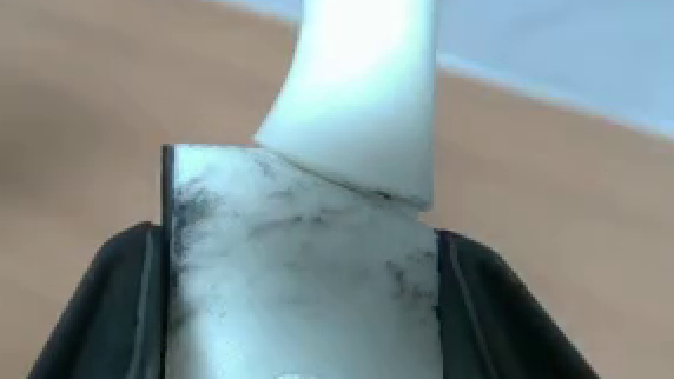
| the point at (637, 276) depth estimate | 22.9 inches |
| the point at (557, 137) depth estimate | 26.4 inches |
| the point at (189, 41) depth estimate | 31.1 inches |
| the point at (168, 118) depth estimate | 28.0 inches |
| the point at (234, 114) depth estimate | 27.8 inches |
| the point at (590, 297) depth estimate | 22.2 inches |
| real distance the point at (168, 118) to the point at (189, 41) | 4.5 inches |
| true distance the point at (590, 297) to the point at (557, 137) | 6.3 inches |
